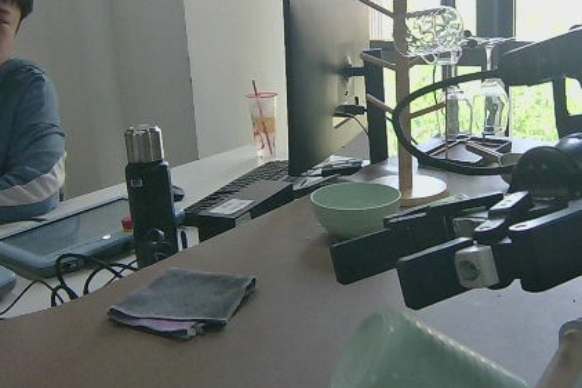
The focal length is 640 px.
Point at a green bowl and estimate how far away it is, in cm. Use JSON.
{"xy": [348, 217], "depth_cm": 88.5}
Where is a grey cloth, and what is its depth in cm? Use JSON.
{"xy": [185, 300], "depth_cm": 72.8}
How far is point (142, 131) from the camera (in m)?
1.058
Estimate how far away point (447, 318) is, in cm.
69.1
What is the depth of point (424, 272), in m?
0.281
